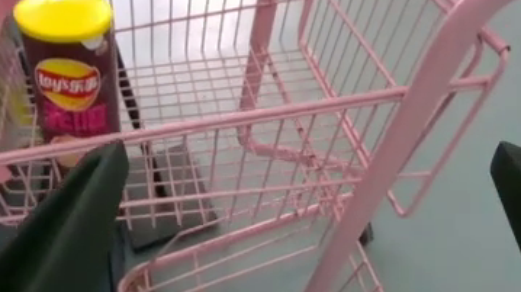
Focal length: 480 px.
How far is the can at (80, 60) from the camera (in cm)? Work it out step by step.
True span ≈ 6.5 cm
Edge pixels: (29, 69), (115, 55)
Span in the image = √((115 − 29)² + (69 − 55)²) = 87 px
Depth = focal length × true span ÷ span in the image = 480 × 6.5 ÷ 87 = 35.9 cm
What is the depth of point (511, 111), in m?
1.522
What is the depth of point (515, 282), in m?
1.099
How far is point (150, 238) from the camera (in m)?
1.136
